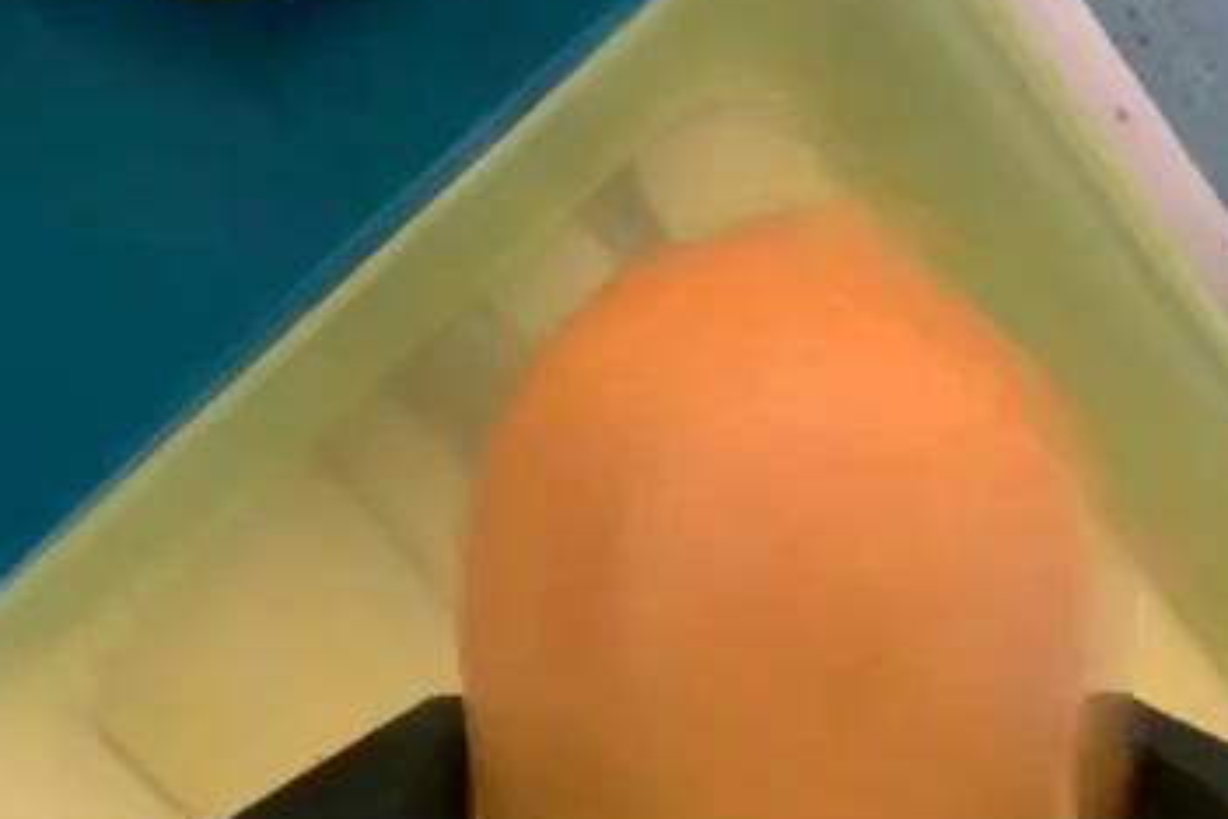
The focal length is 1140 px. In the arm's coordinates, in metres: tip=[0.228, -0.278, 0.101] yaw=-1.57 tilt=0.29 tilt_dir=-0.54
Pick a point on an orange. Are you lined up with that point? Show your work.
Orange: at (771, 635)
Where the gripper would land: (786, 755)
Gap right in the image ≈ -0.004 m
Gap up in the image ≈ 0.014 m
Image right, in the arm's axes = (cos(yaw), sin(yaw)) = (cos(-1.57), sin(-1.57)) = (0.001, -1.000)
Image up, in the arm's axes = (-sin(yaw), cos(yaw)) = (1.000, 0.001)
Move = gap right · image right + gap up · image up = -0.004 · (0.001, -1.000) + 0.014 · (1.000, 0.001) = (0.014, 0.004) m
Target = tip + move = (0.228, -0.278) + (0.014, 0.004) = (0.242, -0.274) m
Length of the move = √(0.014² + 0.004²) = 0.015 m
Lined up (within 0.02 m)? 0.015 < 0.02, so yes
